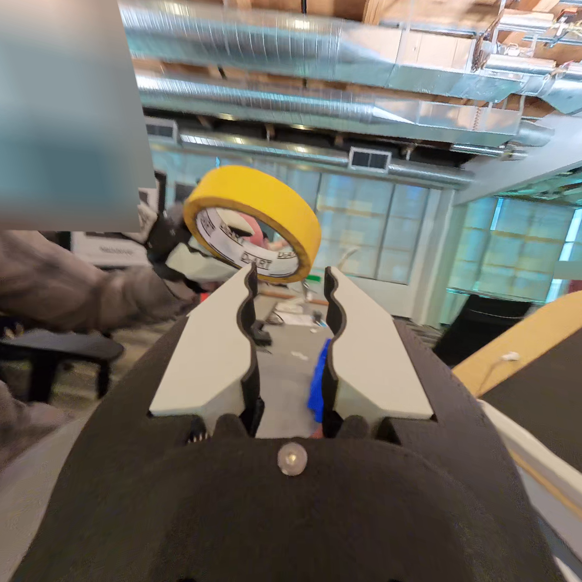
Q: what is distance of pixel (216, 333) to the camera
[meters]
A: ~0.085 meters
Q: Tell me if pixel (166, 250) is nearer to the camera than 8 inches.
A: no
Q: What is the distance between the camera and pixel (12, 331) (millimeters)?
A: ~1217 millimeters
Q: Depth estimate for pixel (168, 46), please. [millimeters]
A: ~2360 millimeters
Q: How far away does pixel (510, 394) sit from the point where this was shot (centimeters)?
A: ~25.5 centimeters
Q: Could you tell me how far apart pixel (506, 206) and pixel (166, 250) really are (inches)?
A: ~250.5 inches
